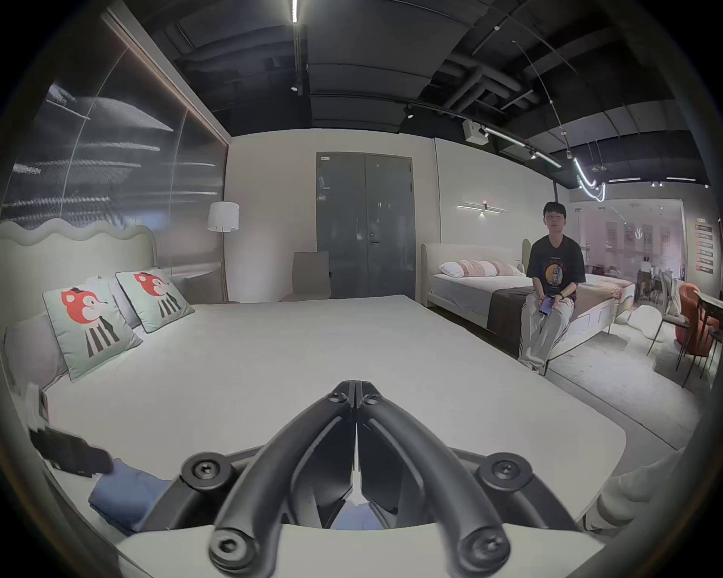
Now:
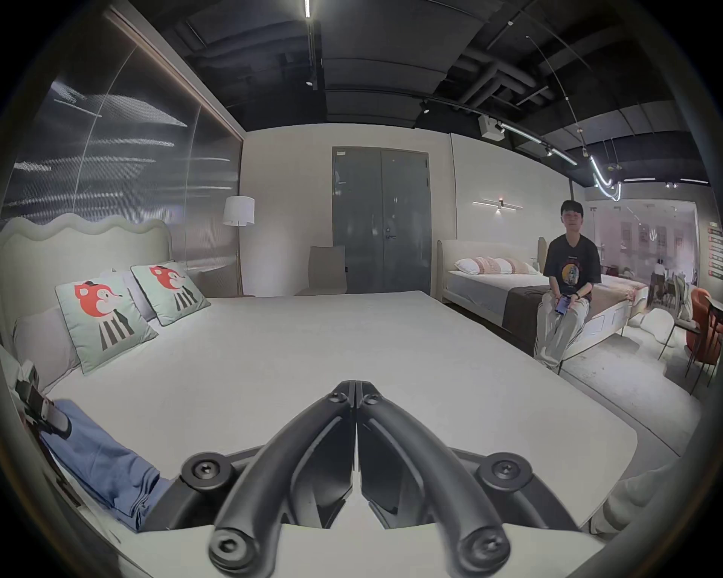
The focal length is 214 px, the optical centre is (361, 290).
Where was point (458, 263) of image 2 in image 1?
[442, 267]
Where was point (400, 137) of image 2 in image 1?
[384, 142]
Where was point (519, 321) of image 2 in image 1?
[503, 322]
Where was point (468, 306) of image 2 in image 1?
[453, 309]
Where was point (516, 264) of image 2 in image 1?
[500, 266]
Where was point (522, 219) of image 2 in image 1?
[506, 222]
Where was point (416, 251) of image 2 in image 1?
[400, 255]
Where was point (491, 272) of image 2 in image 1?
[476, 275]
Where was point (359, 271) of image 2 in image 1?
[343, 276]
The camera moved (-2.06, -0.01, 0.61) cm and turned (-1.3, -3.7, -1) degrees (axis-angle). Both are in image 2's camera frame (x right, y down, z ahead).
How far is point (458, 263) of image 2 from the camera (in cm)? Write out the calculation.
Match in image 1: (442, 267)
Lens distortion: small
With the camera's turn undone = (442, 267) rotated by (1.3, 3.7, 1) degrees = (459, 263)
Shift in x = 459 - 458 = 1 px, too small to triangulate
Depth by eye ≈ 275.1 cm
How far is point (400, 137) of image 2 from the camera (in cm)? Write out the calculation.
Match in image 1: (384, 142)
Lens distortion: too large to triangulate
Depth by eye ≈ 266.3 cm
